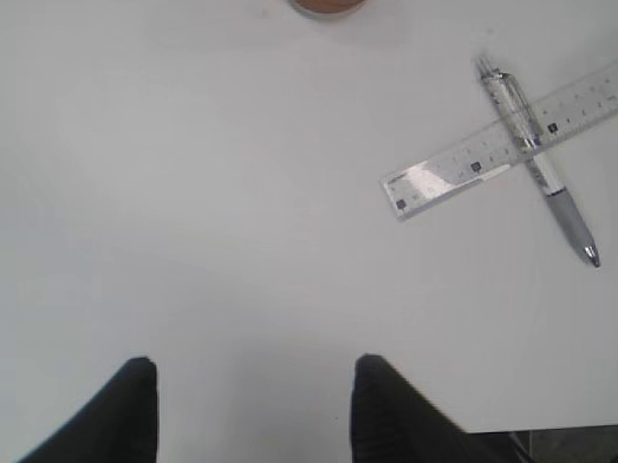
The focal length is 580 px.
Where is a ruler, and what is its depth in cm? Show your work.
Position in the image: (583, 104)
Edge pixels: (500, 121), (520, 161)
Apparent size = √((520 − 500)² + (161 − 121)²) = 45 px
Physical size ≈ 2.7 cm
Distance = focal length × physical size / apparent size = 580 × 2.7 / 45 = 34.8 cm
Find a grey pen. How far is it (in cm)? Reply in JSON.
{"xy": [501, 86], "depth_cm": 35.1}
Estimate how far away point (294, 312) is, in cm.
35.8
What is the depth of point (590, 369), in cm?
37.4
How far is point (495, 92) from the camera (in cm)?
35.4
